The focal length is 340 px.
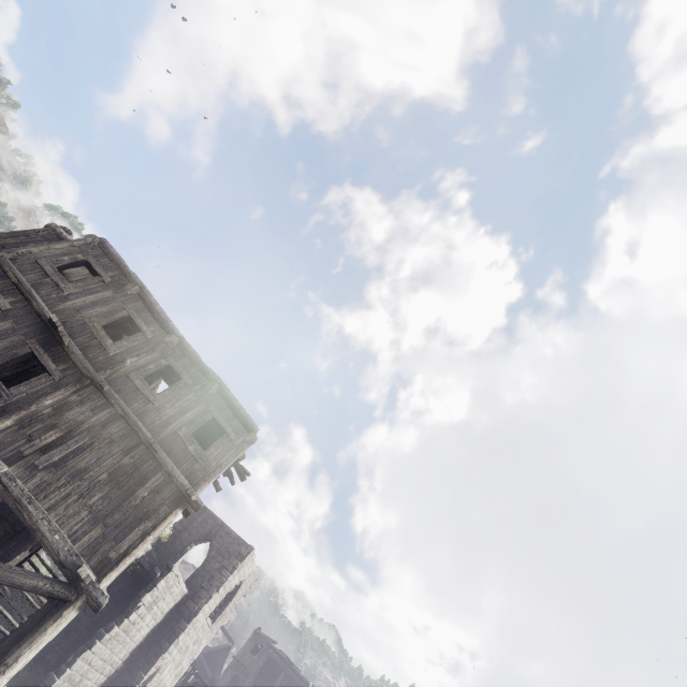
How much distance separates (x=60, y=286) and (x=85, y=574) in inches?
320

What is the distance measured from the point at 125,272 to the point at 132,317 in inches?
71.8

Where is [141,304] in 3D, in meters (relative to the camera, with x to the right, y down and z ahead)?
(-7.08, -1.37, 12.02)

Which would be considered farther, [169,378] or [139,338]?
[169,378]

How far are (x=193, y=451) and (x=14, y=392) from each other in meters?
4.77

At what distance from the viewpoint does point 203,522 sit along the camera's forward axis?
86.8ft

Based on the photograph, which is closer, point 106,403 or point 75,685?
point 106,403

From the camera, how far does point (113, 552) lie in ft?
28.6

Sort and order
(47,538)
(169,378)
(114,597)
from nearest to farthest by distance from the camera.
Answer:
(47,538) → (169,378) → (114,597)

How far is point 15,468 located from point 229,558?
2051cm

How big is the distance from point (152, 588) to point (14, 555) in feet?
41.2

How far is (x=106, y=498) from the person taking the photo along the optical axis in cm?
910

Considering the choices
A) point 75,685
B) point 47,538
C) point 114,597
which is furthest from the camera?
point 114,597

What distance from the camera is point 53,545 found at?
8.12 m

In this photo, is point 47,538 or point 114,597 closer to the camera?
point 47,538

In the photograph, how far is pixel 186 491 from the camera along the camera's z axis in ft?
32.6

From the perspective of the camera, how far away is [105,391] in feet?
33.0

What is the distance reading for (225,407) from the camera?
12.1m

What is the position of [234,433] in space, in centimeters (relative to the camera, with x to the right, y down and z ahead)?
(-373, 307, 1176)

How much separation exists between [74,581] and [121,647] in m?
16.3

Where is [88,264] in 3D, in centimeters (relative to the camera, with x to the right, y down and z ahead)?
(-861, -266, 1160)

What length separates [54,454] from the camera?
8773mm

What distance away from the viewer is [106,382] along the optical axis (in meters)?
10.3
